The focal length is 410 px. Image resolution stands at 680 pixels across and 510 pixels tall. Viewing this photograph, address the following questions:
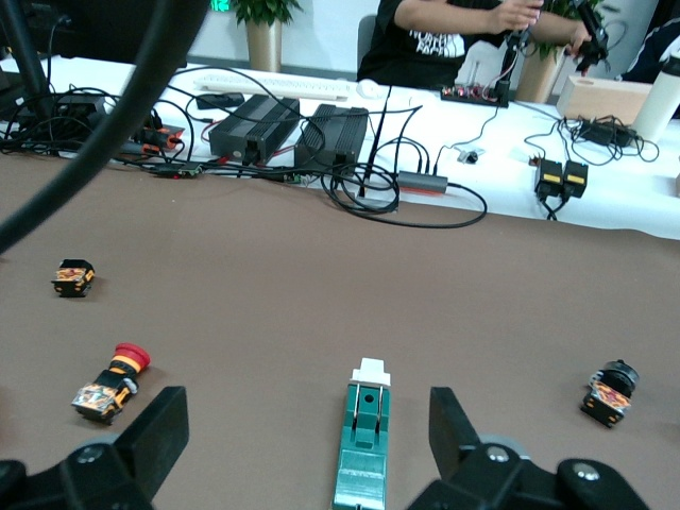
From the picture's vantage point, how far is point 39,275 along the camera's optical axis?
1.829ft

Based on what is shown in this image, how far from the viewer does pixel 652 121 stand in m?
1.023

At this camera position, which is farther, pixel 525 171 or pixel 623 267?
pixel 525 171

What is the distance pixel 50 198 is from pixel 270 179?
68.4 centimetres

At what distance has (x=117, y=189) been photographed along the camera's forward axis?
733 mm

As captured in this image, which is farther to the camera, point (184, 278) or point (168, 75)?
point (184, 278)

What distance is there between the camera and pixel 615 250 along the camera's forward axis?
26.82 inches

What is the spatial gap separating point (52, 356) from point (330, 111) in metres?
0.720

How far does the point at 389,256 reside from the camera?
0.635 meters

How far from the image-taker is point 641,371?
493 mm

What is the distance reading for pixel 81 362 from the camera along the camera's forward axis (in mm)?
456

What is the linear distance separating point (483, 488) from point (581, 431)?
420mm

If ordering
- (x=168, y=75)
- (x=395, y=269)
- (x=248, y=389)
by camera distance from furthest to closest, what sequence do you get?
(x=395, y=269)
(x=248, y=389)
(x=168, y=75)

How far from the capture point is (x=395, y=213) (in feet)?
2.385

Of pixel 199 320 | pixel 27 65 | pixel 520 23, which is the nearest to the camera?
pixel 199 320

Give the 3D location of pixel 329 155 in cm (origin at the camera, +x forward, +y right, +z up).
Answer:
(79.4, -2.5, 20.1)

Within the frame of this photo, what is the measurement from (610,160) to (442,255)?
0.635 meters

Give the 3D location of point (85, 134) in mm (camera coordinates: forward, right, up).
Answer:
(854, -538, 262)

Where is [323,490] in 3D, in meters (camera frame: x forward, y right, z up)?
(0.371, -0.018, -0.209)

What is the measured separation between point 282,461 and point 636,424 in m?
0.377

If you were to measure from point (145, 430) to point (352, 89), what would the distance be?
1.239 m

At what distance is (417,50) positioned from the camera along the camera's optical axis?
1.567m

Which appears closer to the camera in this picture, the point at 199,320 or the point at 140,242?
the point at 199,320
